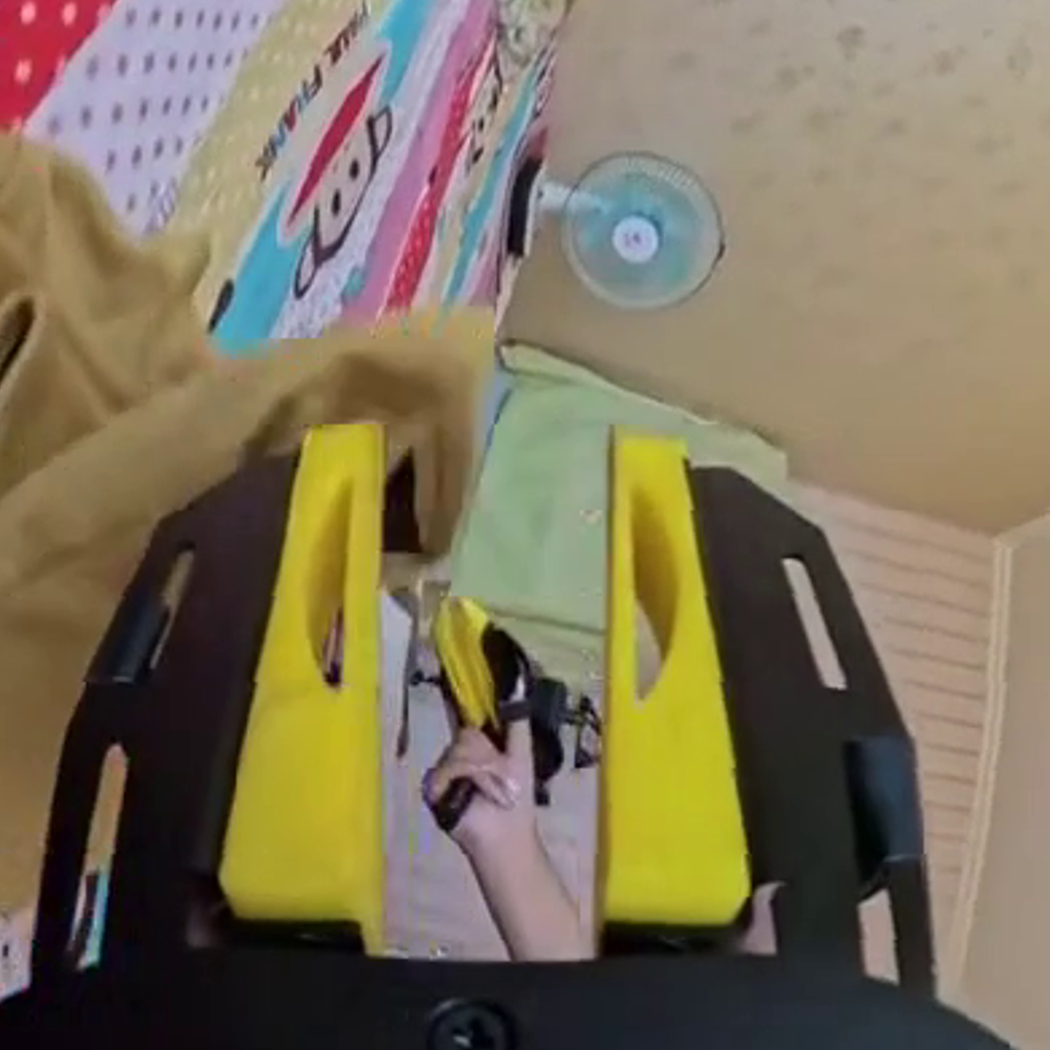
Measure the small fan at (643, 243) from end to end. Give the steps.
Physical size ≈ 31.6 cm
Edge pixels: (607, 159), (669, 305)
Size in pixels = √((669 − 607)² + (305 − 159)²) = 159 px
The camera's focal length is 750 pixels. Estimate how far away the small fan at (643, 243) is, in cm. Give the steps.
Depth = focal length × physical size ÷ size in pixels = 750 × 31.6 ÷ 159 = 149.1 cm
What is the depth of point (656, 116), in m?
1.440
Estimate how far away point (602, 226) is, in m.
1.445
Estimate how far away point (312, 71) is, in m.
0.420
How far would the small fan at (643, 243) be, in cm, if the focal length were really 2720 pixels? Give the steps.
Depth = focal length × physical size ÷ size in pixels = 2720 × 31.6 ÷ 159 = 540.6 cm
